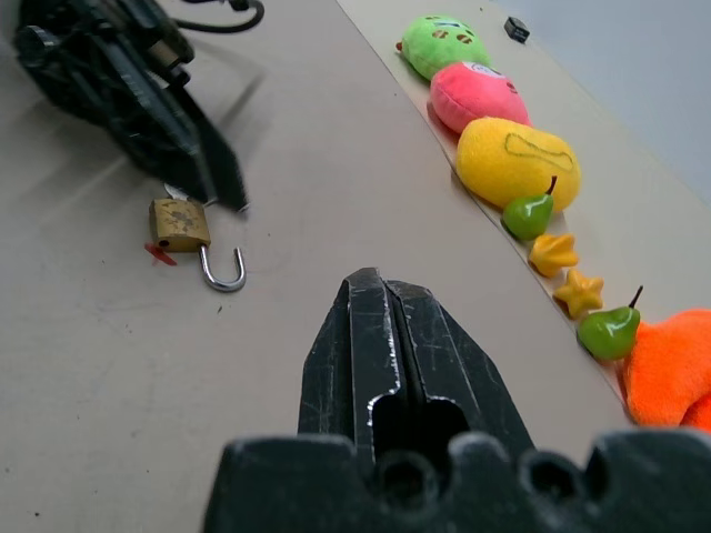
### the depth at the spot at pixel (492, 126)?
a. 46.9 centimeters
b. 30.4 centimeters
b

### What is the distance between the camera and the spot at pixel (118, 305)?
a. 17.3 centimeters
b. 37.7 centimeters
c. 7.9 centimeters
a

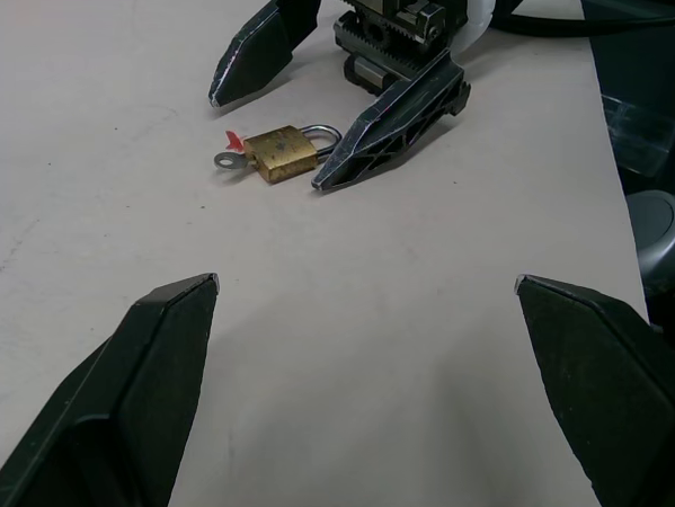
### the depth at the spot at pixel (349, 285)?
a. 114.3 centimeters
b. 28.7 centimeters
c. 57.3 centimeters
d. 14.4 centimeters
d

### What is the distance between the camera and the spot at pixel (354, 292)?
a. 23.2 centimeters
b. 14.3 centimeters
b

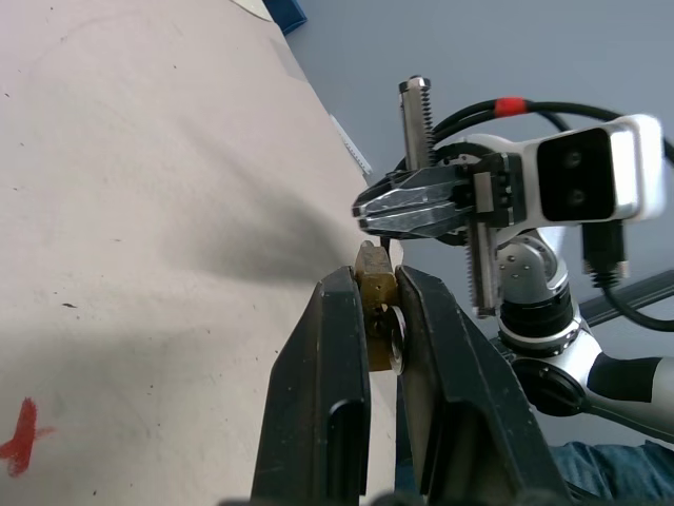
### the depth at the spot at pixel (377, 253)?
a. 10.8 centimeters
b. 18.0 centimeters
a

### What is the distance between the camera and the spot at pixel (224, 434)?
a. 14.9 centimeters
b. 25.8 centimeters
a

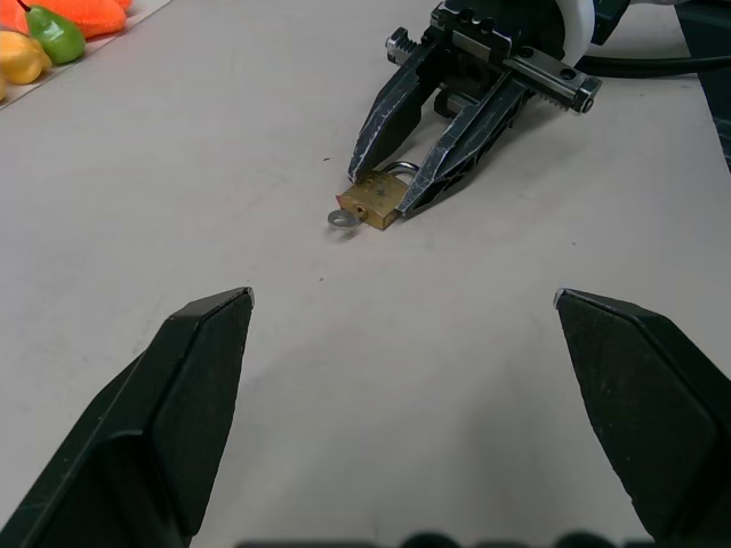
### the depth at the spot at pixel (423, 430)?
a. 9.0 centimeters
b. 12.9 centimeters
b

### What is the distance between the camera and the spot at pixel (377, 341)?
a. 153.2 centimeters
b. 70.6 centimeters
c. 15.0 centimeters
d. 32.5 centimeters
c

